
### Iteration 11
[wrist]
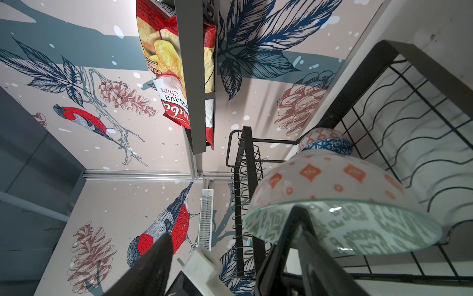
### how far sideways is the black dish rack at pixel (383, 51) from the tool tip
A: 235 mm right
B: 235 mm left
A: 235 mm right

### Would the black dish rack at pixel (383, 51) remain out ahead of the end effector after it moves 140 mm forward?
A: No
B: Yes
B: Yes


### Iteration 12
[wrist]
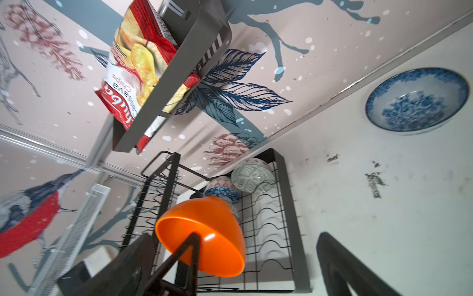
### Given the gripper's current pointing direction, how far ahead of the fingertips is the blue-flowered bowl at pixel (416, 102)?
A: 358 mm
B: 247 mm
B: 247 mm

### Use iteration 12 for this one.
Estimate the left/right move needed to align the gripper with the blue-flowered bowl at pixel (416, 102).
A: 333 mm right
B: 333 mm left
A: 333 mm right

